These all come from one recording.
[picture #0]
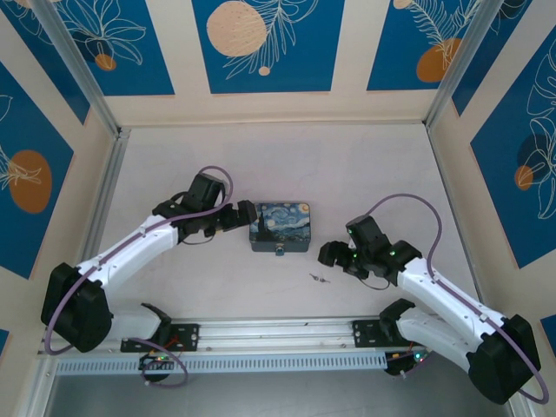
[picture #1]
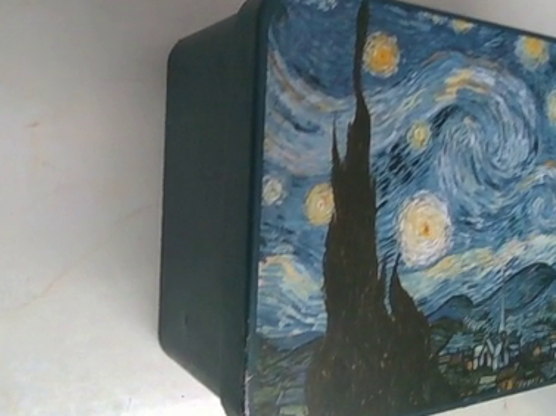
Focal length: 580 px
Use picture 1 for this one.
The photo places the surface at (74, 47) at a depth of 192 mm.
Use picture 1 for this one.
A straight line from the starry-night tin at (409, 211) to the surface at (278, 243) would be 46 mm long.
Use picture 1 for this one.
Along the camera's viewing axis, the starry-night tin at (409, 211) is 175 mm out.
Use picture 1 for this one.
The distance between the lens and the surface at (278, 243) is 152 mm.
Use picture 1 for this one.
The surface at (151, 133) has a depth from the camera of 208 mm.
